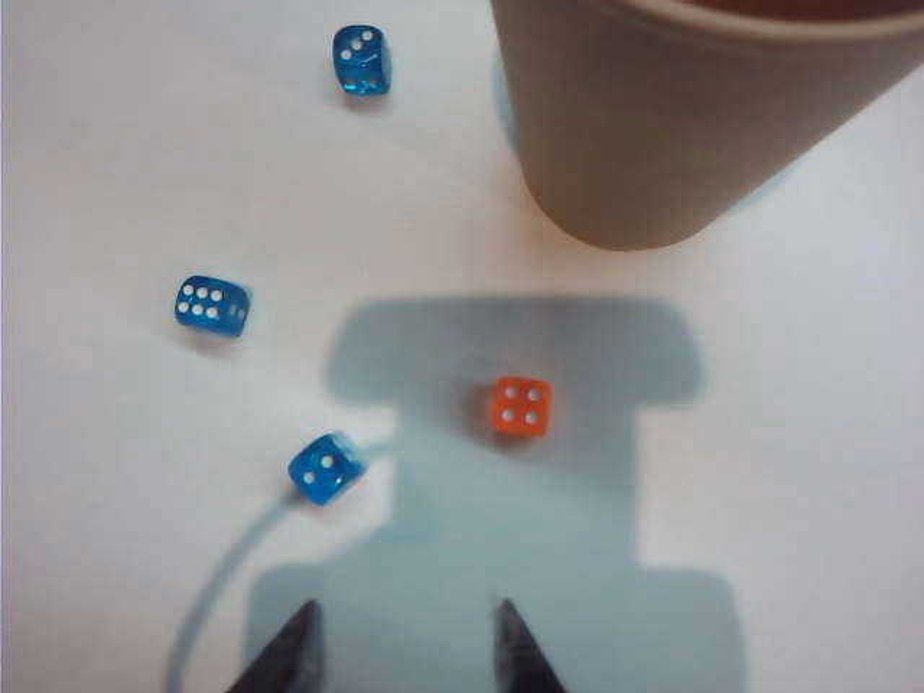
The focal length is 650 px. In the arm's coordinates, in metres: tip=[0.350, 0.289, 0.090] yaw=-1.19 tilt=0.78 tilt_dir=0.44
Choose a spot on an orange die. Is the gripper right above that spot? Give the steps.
Orange die: pixel (521, 397)
Where the gripper would land: (445, 565)
Offset right in the picture ≈ 0.016 m
Offset up in the picture ≈ 0.035 m
Picture right, in the arm's axes = (cos(yaw), sin(yaw)) = (cos(-1.19), sin(-1.19)) = (0.372, -0.928)
Picture up, in the arm's axes = (-sin(yaw), cos(yaw)) = (0.928, 0.372)
Move = offset right × picture right + offset up × picture up = 0.016 × (0.372, -0.928) + 0.035 × (0.928, 0.372) = (0.038, -0.002) m
Target = tip + move = (0.350, 0.289) + (0.038, -0.002) = (0.388, 0.287) m
Distance to move = √(0.038² + (-0.002)²) = 0.038 m
Lined up (within 0.02 m)? 0.038 ≥ 0.02, so no
